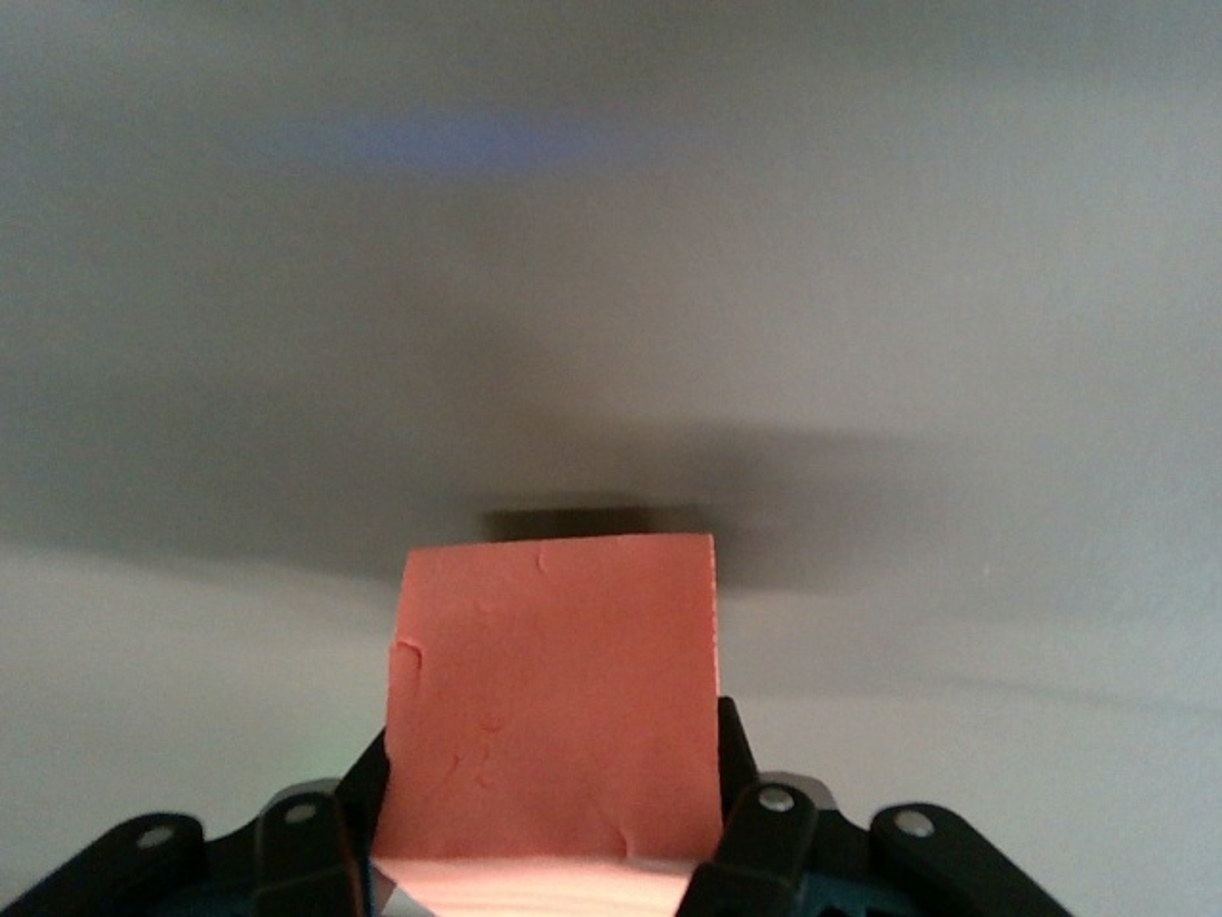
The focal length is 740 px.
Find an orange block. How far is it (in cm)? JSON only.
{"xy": [554, 705], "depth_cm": 13.2}
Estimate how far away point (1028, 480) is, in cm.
14.0
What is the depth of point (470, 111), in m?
0.100
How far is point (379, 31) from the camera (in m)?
0.094
